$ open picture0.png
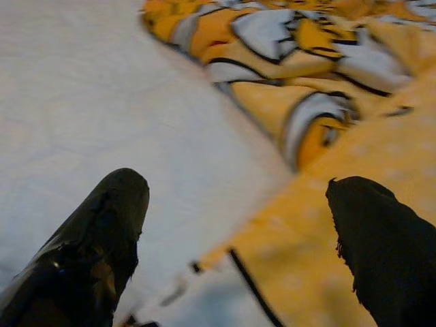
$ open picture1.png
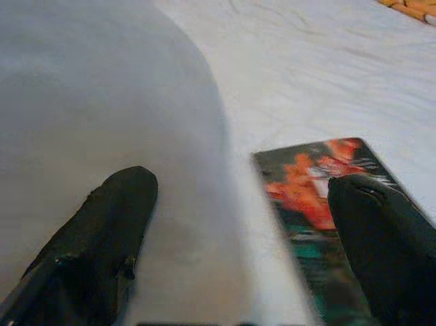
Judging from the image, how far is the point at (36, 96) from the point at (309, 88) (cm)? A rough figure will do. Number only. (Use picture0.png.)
34
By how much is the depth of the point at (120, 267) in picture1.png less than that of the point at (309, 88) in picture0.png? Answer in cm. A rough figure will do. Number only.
24
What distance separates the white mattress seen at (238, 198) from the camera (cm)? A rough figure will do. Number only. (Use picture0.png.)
26
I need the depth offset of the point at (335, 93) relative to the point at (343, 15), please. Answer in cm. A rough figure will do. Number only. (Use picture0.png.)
-21
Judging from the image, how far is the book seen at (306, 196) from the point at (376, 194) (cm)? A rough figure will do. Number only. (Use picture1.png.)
22
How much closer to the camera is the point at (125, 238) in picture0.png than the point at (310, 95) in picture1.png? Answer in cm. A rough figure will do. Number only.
37
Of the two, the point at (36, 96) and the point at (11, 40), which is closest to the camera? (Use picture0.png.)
point at (36, 96)
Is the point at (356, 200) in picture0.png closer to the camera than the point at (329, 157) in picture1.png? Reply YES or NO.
YES.
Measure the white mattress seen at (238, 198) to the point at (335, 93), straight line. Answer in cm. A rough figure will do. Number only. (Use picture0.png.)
16
